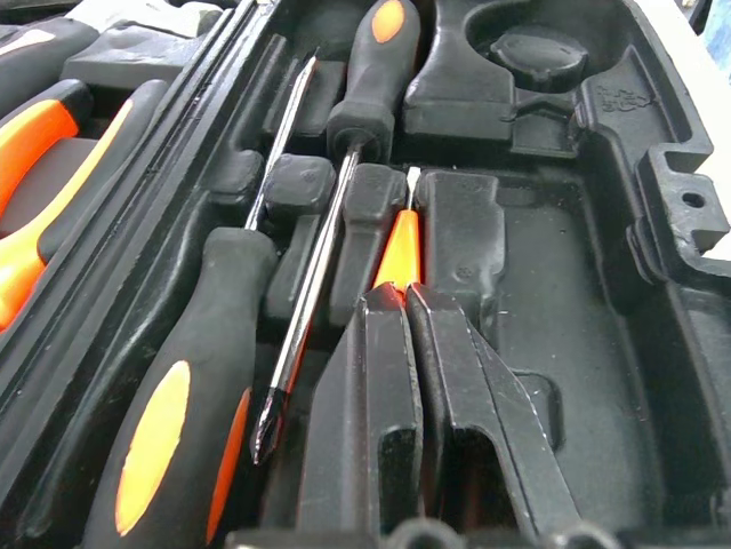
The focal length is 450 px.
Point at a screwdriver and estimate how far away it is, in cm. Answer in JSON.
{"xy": [166, 480], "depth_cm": 8.0}
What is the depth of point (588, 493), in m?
0.091
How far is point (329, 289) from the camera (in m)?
0.111
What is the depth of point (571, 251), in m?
0.126
